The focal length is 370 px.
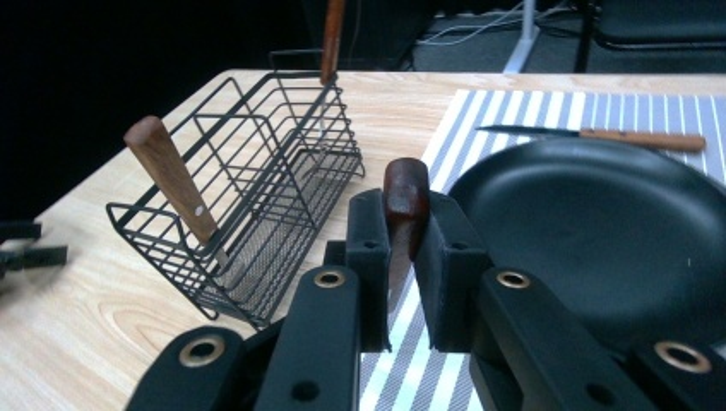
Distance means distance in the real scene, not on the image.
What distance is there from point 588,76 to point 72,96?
104.0 centimetres

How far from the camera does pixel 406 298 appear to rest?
30.5cm

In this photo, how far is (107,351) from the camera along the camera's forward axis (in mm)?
339

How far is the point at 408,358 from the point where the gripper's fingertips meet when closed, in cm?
19.2

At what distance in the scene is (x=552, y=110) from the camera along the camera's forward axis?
428 millimetres

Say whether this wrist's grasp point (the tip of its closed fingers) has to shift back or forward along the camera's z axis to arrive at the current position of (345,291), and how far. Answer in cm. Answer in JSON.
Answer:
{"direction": "back", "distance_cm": 4.5}

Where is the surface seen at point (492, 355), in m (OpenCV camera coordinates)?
(0.026, 0.030, 0.073)

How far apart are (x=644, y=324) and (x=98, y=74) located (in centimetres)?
113.2

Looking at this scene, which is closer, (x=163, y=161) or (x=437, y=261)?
(x=437, y=261)

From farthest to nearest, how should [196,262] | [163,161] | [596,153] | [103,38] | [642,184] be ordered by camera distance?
[103,38] > [596,153] > [642,184] > [196,262] > [163,161]

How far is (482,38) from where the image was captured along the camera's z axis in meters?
1.92

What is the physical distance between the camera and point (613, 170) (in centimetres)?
32.6

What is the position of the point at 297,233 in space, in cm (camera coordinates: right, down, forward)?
(-6.7, 2.9, 38.1)

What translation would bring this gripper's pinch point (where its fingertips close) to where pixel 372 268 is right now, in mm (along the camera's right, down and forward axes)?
(-7, 6, -36)

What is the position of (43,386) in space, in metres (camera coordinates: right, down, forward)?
(-0.283, 0.161, 0.329)

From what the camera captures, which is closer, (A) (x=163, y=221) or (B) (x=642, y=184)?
(B) (x=642, y=184)

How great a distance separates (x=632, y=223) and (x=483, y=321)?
290mm

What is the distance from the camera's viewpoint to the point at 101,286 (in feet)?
1.31

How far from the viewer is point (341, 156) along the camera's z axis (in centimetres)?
44.7

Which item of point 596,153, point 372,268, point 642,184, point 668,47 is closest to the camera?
point 372,268

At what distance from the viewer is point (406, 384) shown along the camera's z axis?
0.849 feet

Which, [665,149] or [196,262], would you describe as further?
[665,149]

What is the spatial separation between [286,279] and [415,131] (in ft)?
0.80

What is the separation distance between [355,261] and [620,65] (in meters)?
1.84

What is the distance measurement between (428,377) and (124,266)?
13.94 inches

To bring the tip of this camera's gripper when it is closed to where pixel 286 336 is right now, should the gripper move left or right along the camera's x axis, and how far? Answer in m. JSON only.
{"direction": "left", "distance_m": 0.020}

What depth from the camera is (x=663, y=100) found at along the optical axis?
396 mm
